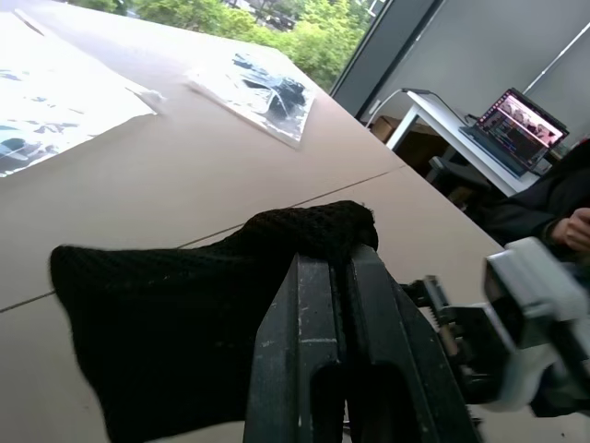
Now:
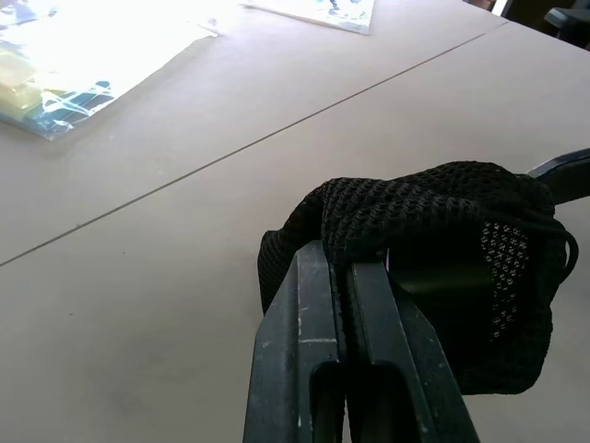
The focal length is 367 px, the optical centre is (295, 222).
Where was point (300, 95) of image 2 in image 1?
[229, 201]
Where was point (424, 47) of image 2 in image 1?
[341, 174]
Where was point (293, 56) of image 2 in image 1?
[228, 156]
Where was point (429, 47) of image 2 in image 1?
[345, 174]
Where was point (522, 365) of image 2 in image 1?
on the gripper
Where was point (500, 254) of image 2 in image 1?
out of view
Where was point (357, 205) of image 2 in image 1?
on the gripper
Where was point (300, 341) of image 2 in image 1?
on the gripper
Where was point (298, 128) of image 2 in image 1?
hidden
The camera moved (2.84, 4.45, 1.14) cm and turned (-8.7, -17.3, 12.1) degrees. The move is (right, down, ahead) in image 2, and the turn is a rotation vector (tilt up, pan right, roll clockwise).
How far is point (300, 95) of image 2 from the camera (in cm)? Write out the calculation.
Match in image 1: (229, 201)
Lens distortion: small
With the camera's turn undone = (229, 201) rotated by (8.7, 17.3, -12.1) degrees = (331, 147)
Parallax in y = 147 - 95 = 52 px
Pixels from centre = 147 - 222 = -75 px
Depth = (focal length × move down - pixels from centre × move ahead) / parallax = (367 × 4.45 - (-75) × 1.14) / 52 = (1633.15 - (-85.5)) / 52 = 1718.65 / 52 = 33.1 cm
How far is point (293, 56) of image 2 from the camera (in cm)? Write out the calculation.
Match in image 1: (228, 156)
Lens distortion: small
With the camera's turn undone = (228, 156) rotated by (8.7, 17.3, -12.1) degrees = (320, 102)
Parallax in y = 102 - 56 = 46 px
Pixels from centre = 102 - 222 = -120 px
Depth = (focal length × move down - pixels from centre × move ahead) / parallax = (367 × 4.45 - (-120) × 1.14) / 46 = (1633.15 - (-136.8)) / 46 = 1769.95 / 46 = 38.5 cm
